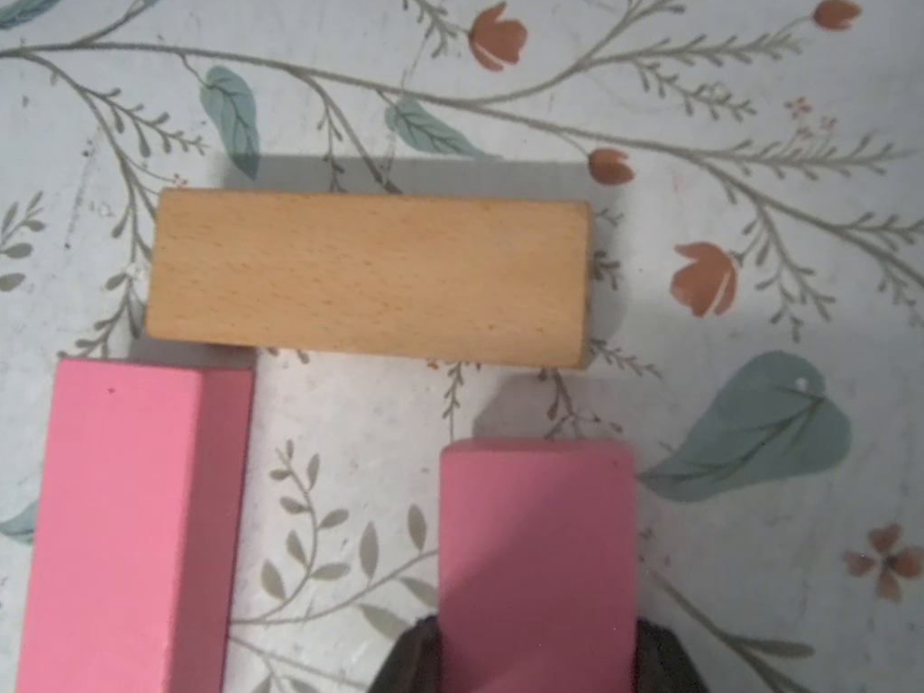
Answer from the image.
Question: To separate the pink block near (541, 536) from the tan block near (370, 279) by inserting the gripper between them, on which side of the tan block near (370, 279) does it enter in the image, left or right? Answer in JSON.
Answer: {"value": "right"}

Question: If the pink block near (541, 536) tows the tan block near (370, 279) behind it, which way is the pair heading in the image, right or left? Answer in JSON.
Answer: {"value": "right"}

